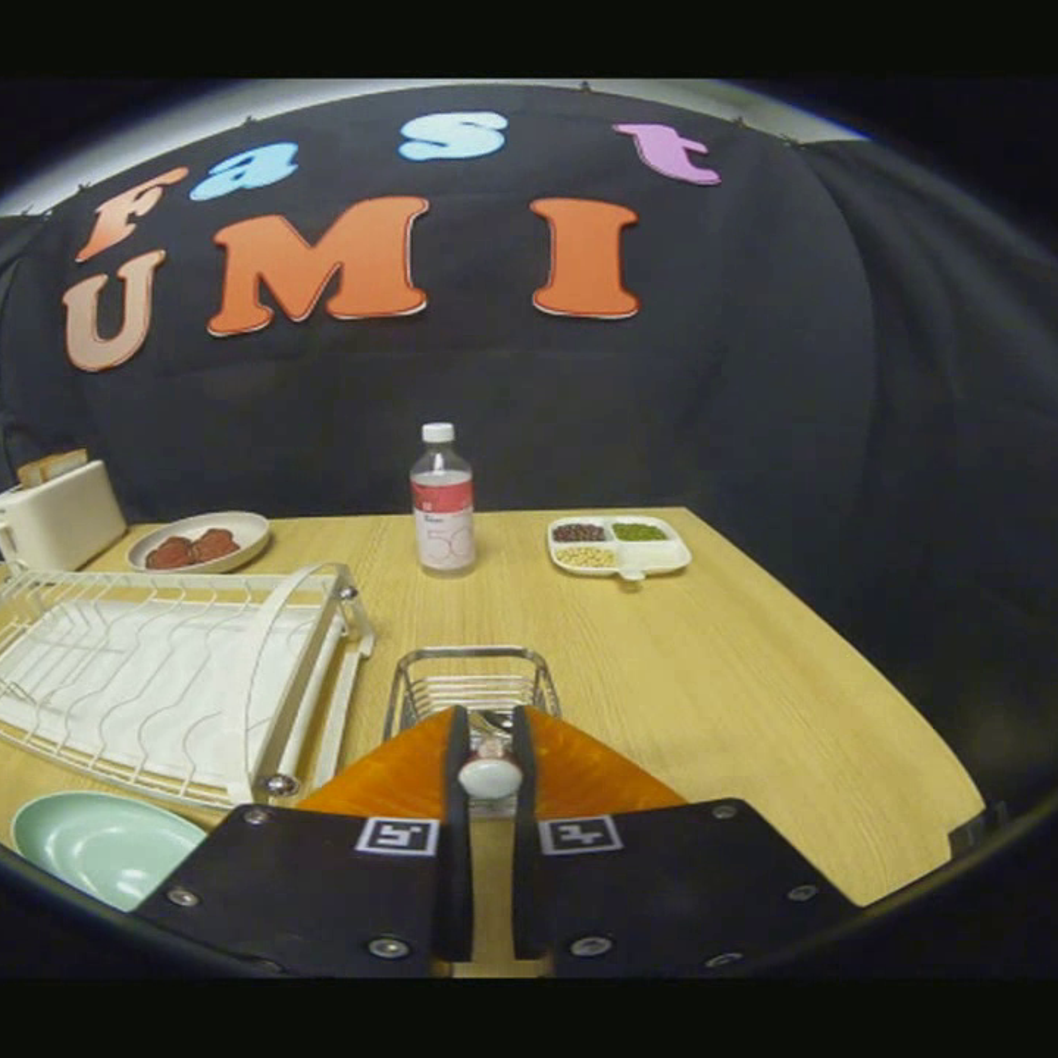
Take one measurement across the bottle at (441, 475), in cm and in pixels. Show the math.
Real span ≈ 16.6 cm
Endpoints: (440, 422), (443, 575)
Span in pixels = √((443 - 440)² + (575 - 422)²) = 153 px
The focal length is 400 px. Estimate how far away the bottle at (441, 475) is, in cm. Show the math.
Depth = focal length × real span / span in pixels = 400 × 16.6 / 153 = 43.4 cm
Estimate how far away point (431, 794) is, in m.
0.085
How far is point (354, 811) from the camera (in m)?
0.076
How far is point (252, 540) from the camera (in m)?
0.529
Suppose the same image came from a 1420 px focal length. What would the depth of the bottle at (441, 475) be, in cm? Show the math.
Depth = focal length × real span / span in pixels = 1420 × 16.6 / 153 = 154.1 cm
